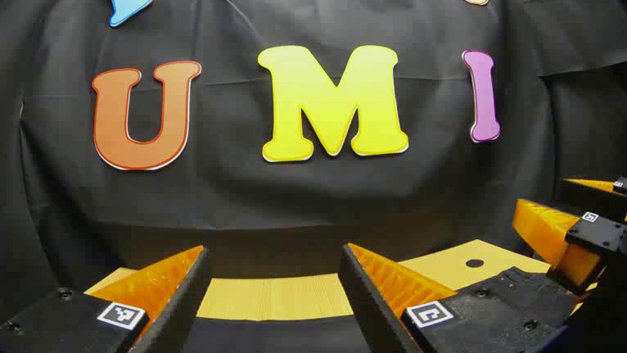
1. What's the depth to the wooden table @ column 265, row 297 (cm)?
54.3 centimetres
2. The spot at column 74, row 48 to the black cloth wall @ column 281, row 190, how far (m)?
0.684 metres
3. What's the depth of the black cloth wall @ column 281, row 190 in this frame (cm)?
53.0 centimetres
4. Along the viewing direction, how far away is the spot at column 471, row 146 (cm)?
63.3 centimetres
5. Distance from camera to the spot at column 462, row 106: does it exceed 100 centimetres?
no
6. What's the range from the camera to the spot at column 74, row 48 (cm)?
38.0 centimetres
